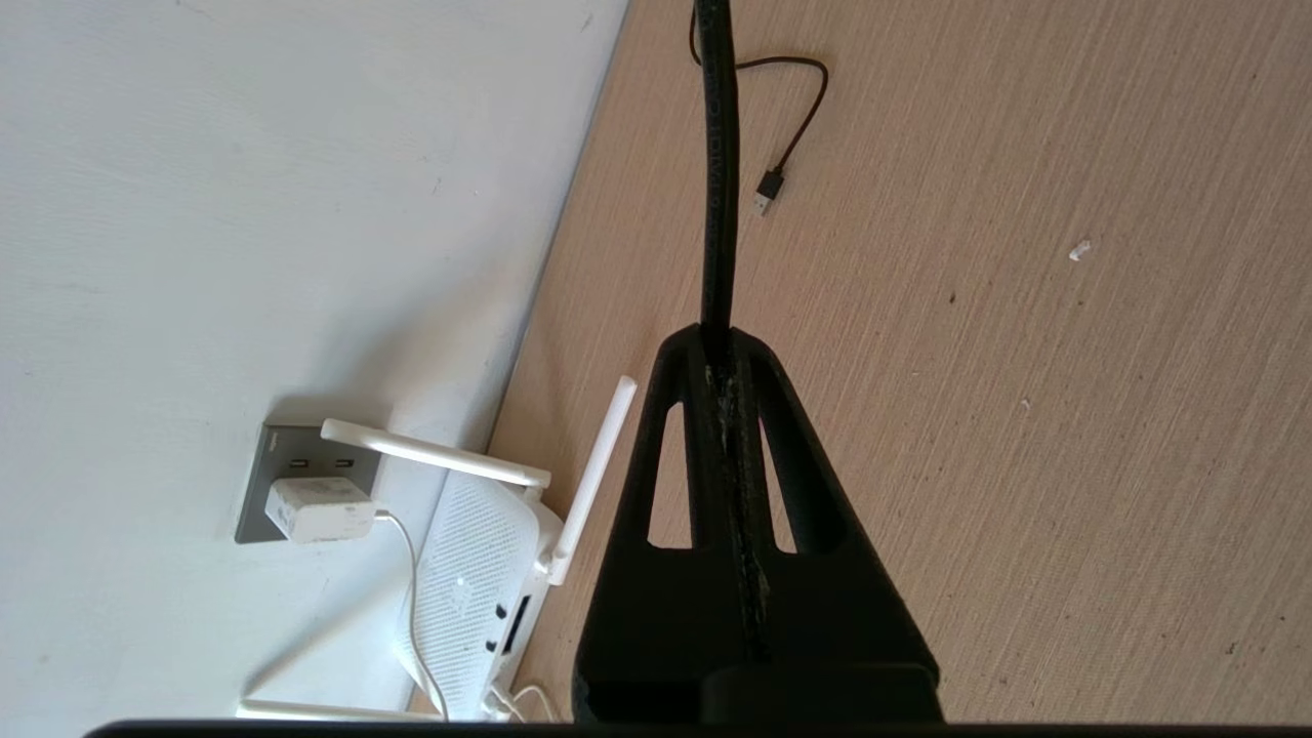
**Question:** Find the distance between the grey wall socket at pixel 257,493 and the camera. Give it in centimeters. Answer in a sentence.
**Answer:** The photo places the grey wall socket at pixel 257,493 at a depth of 43.9 cm.

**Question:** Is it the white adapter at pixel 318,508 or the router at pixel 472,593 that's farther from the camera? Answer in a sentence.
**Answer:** Measured from the camera, the farther of the white adapter at pixel 318,508 and the router at pixel 472,593 is the router.

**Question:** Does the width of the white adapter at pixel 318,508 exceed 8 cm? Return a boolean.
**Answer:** false

